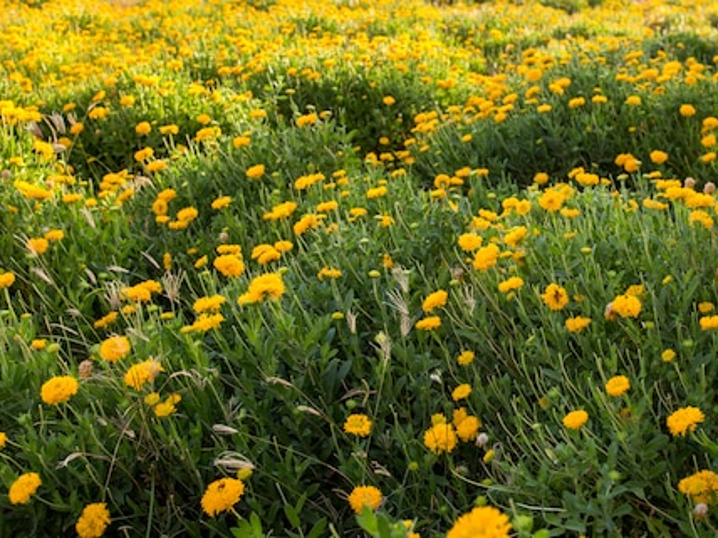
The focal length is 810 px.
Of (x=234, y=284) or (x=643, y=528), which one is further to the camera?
(x=234, y=284)

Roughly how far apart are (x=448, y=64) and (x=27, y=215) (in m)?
4.41

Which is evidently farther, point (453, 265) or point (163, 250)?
point (163, 250)

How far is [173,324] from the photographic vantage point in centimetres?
282

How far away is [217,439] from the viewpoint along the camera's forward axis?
2.42 metres

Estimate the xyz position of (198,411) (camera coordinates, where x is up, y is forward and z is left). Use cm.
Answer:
(-45, 258, 50)

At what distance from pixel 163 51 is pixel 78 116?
211cm

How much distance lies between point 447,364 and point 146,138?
392cm

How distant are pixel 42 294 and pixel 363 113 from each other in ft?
11.0

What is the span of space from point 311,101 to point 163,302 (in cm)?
306

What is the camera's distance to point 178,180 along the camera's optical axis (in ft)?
15.2

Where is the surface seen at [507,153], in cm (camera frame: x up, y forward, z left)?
(71, 489, -91)

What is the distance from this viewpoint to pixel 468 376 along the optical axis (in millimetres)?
2600

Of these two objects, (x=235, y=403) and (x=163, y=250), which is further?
(x=163, y=250)

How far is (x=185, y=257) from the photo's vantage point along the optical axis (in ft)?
12.8

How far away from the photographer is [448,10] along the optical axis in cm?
1180

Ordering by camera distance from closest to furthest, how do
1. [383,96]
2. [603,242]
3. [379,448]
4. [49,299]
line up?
[379,448] → [603,242] → [49,299] → [383,96]

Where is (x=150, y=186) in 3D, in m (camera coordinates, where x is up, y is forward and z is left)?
(0.45, 4.54, 1.14)

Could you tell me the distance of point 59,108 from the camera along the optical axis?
6261 millimetres

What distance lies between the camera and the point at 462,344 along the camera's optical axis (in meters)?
2.66

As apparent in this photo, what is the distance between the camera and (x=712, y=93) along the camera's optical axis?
5.13 metres

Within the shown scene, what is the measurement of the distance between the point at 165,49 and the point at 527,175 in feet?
14.1

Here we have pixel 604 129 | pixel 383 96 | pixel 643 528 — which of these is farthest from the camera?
pixel 383 96
